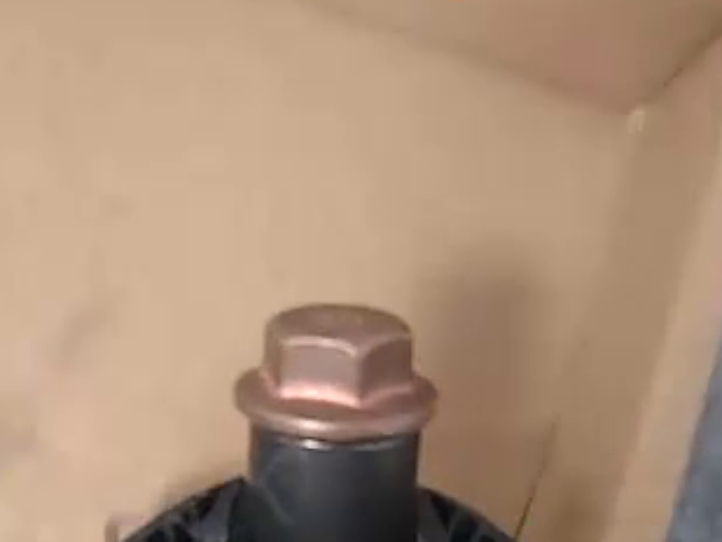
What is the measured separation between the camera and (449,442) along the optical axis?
16.1cm

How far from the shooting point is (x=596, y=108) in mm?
178

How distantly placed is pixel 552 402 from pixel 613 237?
0.03 metres

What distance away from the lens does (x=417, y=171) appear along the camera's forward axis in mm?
175

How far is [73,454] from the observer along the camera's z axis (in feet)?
0.53

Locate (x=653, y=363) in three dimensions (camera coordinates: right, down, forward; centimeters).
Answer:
(3.7, 1.2, 13.1)

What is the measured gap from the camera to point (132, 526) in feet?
0.51

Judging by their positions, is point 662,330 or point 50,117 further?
point 50,117

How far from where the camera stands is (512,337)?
0.544 ft

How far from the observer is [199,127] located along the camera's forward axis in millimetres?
177

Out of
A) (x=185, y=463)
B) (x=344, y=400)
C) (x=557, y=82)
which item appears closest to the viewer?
(x=344, y=400)

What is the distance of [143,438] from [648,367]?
0.08 meters

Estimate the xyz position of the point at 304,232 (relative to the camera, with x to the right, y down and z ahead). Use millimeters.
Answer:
(-9, -6, 171)

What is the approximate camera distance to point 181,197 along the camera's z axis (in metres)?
0.17

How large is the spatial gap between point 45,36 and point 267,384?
3.84 inches

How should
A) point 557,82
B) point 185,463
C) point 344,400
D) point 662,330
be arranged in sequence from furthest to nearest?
point 557,82, point 185,463, point 662,330, point 344,400

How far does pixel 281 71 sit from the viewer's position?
18.0cm

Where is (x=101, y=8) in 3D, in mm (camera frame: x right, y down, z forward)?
(-44, -44, 183)

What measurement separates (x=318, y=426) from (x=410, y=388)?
12 mm

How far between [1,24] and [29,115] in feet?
0.06

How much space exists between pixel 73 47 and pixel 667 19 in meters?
0.10

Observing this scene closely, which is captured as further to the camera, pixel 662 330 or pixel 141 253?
pixel 141 253

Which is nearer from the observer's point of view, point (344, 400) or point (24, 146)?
point (344, 400)
